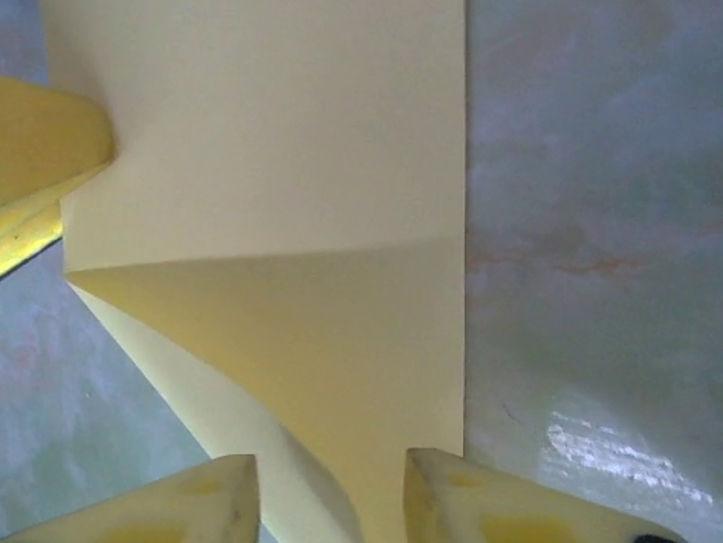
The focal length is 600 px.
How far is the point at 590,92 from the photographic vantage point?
0.337 feet

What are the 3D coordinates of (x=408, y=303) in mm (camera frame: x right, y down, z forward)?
(10, 7, 128)

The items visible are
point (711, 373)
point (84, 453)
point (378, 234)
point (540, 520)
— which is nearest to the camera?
point (540, 520)

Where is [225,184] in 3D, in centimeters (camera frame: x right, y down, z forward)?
(-3.3, -2.1, 14.0)

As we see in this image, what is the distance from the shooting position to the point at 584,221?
0.11m

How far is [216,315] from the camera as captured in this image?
14.7 cm

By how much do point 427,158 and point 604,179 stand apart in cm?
3.5

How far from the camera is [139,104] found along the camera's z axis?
147 millimetres

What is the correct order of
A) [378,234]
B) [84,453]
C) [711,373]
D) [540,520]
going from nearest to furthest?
[540,520], [711,373], [378,234], [84,453]

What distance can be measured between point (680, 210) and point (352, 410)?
0.08 metres

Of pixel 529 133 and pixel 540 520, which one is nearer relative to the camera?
pixel 540 520

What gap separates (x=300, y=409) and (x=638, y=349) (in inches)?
2.94

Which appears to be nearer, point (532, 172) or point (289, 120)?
point (532, 172)

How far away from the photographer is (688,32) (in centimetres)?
9.3

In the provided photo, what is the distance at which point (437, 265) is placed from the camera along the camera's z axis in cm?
12.5

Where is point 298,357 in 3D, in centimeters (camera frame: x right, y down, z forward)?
(-1.5, 2.0, 14.0)

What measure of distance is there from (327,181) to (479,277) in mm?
39

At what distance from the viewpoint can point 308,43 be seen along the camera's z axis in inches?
5.14

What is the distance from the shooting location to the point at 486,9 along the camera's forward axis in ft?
0.36

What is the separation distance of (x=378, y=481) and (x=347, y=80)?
0.293 ft

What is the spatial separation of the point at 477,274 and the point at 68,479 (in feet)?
0.69

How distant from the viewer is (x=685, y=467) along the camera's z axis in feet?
0.34
